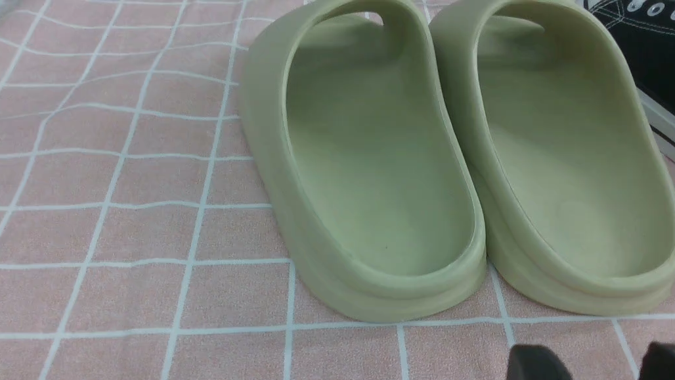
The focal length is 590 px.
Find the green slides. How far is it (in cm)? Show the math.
Pixel: (371, 183)
Endpoints: (265, 189), (454, 133)
Size in pixels = √((454 − 265)² + (189 − 133)²) = 197 px
Real size ≈ 9.6 cm
Distance from the camera = focal length × real size / size in pixels = 590 × 9.6 / 197 = 28.8 cm
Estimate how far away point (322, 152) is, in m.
0.31
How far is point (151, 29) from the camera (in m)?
0.43
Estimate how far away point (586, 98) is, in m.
0.33
